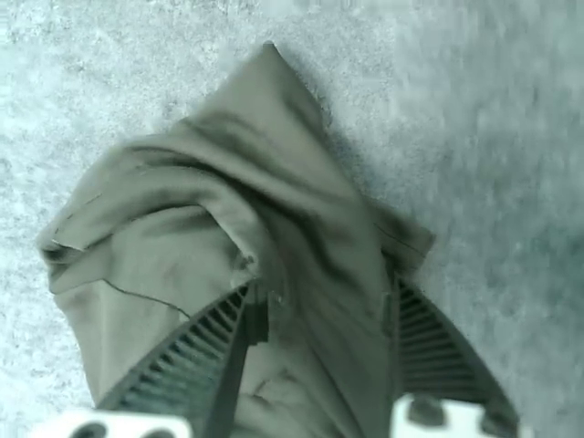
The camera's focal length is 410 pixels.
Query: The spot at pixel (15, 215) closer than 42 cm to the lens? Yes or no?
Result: yes
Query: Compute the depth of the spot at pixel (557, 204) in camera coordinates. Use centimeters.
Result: 19 cm
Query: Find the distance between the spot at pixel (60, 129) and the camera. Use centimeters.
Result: 23 cm
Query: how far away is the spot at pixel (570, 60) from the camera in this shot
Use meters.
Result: 0.19 m
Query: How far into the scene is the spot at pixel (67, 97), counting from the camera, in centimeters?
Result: 23 cm
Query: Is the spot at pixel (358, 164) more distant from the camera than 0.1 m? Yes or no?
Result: yes
